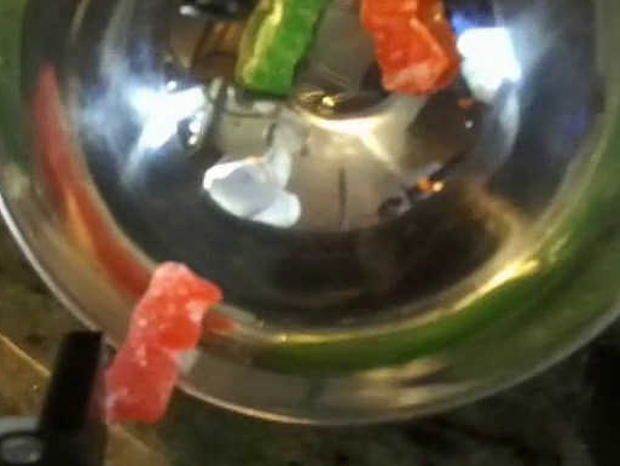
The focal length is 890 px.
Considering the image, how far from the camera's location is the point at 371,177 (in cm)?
19.9

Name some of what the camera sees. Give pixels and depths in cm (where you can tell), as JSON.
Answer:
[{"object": "orange gummy bear", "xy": [409, 22], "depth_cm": 18.6}, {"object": "red gummy bear", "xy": [160, 349]}, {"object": "silver bowl", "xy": [421, 367]}, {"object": "green gummy bear", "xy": [289, 16], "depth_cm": 18.7}]

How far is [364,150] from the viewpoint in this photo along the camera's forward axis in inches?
7.79

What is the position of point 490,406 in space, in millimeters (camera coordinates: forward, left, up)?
(223, -43, -42)

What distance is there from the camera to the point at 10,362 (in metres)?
0.232

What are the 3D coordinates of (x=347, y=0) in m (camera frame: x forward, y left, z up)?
(0.189, -0.007, 0.048)

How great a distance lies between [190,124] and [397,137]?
0.045 meters

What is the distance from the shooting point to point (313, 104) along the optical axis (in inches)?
7.71

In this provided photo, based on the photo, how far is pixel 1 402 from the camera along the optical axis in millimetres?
236

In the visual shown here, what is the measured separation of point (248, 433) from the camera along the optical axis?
23.1 centimetres

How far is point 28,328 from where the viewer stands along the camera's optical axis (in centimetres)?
22.8

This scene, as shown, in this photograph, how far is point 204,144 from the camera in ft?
0.644
